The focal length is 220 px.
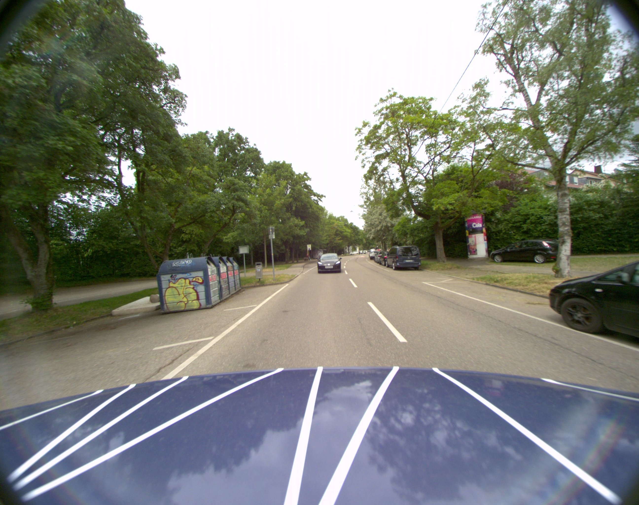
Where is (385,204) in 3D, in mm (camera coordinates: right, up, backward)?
(5009, 3900, -17263)

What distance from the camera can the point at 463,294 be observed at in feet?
28.7

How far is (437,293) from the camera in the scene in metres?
8.95

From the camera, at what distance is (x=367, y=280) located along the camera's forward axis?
1314 centimetres

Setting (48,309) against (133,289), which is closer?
(48,309)

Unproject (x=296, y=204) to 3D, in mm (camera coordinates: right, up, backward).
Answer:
(-3912, 8219, -36815)

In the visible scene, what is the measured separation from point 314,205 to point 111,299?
2784cm

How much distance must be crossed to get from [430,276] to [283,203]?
48.3ft

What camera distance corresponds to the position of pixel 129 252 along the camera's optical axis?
21.1 meters

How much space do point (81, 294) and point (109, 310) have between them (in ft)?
30.9

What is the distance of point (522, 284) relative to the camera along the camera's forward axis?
28.3 feet

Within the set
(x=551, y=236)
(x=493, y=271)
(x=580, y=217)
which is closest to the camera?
(x=493, y=271)

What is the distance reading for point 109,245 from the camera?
19945mm

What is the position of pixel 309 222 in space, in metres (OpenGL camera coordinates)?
(-1.86, 5.25, -35.93)

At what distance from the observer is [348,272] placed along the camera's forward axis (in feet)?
61.7

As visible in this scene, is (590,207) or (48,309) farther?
(590,207)

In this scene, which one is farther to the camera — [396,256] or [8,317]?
[396,256]

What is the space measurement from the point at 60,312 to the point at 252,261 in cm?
2690

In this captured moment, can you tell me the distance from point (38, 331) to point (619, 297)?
12855mm

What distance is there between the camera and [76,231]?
19638 mm

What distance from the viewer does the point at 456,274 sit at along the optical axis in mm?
14147

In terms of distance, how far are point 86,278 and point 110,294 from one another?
977 cm

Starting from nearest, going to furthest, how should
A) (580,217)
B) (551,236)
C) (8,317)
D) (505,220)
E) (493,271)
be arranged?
(8,317) < (493,271) < (580,217) < (551,236) < (505,220)
